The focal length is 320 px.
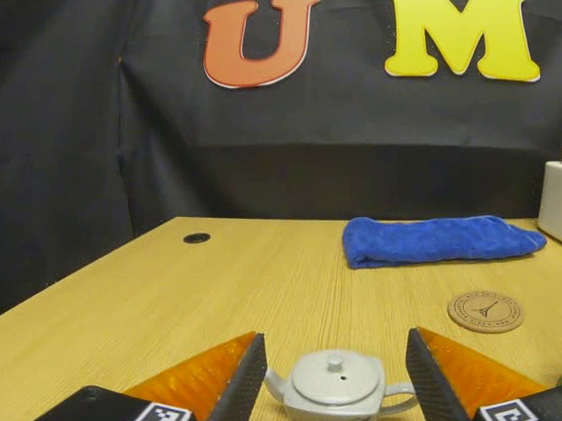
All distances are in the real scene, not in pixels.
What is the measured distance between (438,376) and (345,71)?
646 mm

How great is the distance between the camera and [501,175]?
1.728 feet

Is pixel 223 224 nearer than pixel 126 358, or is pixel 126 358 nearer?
pixel 126 358

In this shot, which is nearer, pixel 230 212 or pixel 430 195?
pixel 430 195

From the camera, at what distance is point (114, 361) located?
0.239 m

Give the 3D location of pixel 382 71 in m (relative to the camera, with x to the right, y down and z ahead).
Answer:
(0.196, -0.325, 0.566)

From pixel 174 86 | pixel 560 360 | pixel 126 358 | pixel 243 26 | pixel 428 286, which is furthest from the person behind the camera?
pixel 174 86

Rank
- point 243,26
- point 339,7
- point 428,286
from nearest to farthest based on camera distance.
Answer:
point 428,286
point 339,7
point 243,26

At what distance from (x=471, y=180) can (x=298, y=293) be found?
44.5 centimetres

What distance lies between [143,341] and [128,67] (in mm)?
804

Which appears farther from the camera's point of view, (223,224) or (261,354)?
(223,224)

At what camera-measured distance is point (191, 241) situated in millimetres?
593

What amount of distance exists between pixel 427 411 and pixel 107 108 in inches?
36.57

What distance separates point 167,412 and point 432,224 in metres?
0.527

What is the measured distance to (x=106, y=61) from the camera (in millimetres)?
693

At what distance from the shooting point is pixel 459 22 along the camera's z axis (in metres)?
0.472

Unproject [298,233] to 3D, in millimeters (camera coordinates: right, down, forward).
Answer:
(34, 50, 615)

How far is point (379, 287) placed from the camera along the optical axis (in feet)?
1.211

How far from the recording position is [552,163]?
410 mm

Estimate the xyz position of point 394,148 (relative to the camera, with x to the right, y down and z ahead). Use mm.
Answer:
(224, -143, 589)

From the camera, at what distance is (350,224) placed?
55.9 cm

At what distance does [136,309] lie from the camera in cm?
33.9

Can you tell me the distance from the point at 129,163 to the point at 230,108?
1.104ft
